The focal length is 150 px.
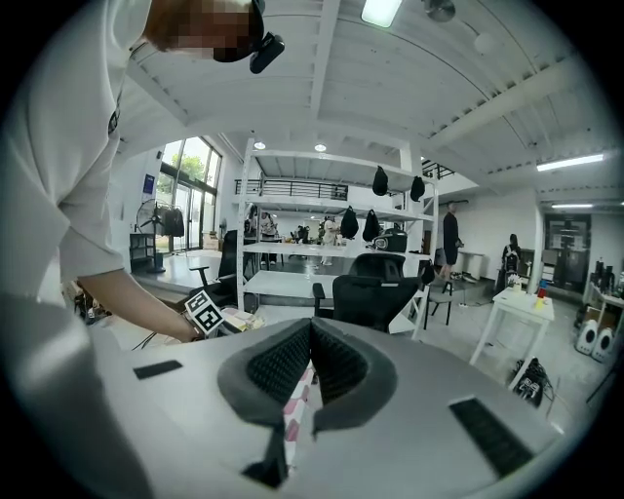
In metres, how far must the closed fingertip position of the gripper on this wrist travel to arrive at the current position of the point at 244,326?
0.73

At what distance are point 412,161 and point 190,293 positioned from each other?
3182 millimetres

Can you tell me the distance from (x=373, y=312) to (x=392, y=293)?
0.560 ft

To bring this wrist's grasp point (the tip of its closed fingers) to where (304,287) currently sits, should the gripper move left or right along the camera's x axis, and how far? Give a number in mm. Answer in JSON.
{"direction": "left", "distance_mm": 67}

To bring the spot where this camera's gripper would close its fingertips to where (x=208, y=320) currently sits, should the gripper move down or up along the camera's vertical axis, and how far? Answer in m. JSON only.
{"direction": "down", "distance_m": 0.124}

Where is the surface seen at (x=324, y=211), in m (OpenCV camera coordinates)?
(0.130, -0.407, 1.617)

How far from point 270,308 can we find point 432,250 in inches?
77.70

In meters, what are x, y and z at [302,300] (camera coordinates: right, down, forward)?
(-0.129, 0.705, 1.867)

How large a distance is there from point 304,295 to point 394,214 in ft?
3.67

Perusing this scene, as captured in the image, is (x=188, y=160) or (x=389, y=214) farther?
(x=188, y=160)

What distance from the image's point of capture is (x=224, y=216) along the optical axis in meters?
5.83

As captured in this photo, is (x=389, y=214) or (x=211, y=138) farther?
(x=211, y=138)

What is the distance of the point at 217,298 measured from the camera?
1.23 meters

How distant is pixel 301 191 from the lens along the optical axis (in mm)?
6307

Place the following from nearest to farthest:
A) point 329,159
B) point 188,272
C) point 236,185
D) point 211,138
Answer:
1. point 329,159
2. point 188,272
3. point 211,138
4. point 236,185

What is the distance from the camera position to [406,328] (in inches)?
54.22

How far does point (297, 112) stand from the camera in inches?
58.51

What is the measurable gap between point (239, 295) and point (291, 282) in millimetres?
511

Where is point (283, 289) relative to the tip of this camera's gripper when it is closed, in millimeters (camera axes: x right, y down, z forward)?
(-249, 321, 1137)

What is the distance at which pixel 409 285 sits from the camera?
2.257 feet

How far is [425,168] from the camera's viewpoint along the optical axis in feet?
12.55

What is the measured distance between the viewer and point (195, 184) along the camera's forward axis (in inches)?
164.58

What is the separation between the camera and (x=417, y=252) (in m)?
1.48

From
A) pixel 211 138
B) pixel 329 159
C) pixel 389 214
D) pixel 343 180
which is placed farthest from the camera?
pixel 211 138

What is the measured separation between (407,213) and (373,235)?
44.8 centimetres

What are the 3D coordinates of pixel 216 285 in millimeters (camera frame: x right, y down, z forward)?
(-1150, 457, 1560)

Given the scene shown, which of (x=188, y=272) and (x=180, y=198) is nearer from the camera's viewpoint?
(x=188, y=272)
